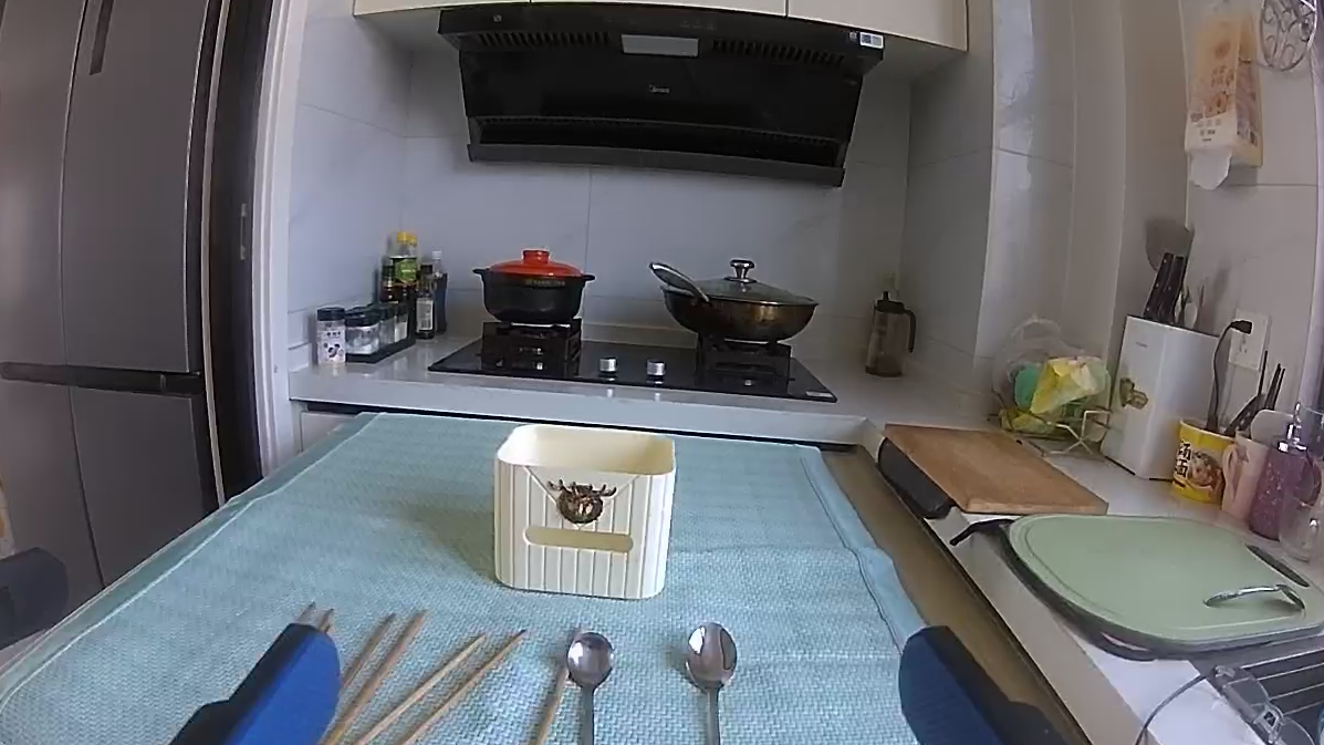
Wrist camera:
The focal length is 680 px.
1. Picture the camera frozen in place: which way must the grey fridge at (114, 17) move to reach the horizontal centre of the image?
right
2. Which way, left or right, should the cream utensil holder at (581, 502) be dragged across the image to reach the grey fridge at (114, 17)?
left
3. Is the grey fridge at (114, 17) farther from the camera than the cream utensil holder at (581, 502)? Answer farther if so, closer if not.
farther
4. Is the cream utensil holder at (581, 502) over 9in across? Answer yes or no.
No
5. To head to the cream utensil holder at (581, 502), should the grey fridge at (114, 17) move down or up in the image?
down
